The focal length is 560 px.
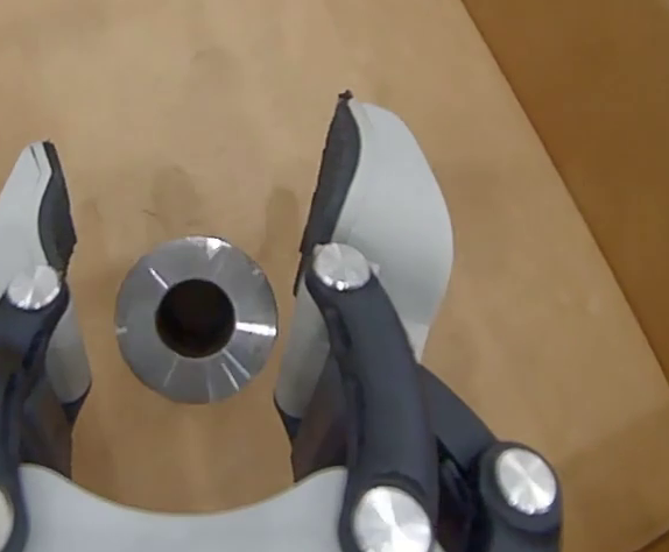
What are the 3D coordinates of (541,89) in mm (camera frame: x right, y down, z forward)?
(65, -58, 180)

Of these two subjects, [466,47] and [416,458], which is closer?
[416,458]

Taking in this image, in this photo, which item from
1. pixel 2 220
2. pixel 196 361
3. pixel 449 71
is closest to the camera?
pixel 2 220

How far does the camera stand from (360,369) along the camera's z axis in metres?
0.082

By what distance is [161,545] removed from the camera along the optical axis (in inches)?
2.42

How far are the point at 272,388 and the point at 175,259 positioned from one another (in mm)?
68

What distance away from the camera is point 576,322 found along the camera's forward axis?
0.198 meters

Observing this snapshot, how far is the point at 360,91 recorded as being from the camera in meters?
0.183

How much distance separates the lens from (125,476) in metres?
0.175

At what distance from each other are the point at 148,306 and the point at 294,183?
0.235 ft

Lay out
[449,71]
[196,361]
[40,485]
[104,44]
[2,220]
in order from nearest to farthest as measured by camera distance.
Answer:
[40,485]
[2,220]
[196,361]
[104,44]
[449,71]

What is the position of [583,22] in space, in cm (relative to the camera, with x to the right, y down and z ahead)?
(6.8, -6.8, 15.4)

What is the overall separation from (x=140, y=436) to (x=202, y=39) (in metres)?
0.129

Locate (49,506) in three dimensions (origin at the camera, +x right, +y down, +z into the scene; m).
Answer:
(-0.031, 0.025, 0.061)

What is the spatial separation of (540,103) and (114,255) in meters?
0.145

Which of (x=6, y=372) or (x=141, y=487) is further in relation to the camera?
(x=141, y=487)

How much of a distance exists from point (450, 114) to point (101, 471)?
15.8cm

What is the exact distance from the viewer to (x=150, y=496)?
176 mm

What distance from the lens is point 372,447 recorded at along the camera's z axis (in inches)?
2.89

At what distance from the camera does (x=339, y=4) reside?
0.181 metres

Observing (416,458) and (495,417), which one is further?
(495,417)

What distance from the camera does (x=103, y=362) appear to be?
0.172 meters

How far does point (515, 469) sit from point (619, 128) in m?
0.121
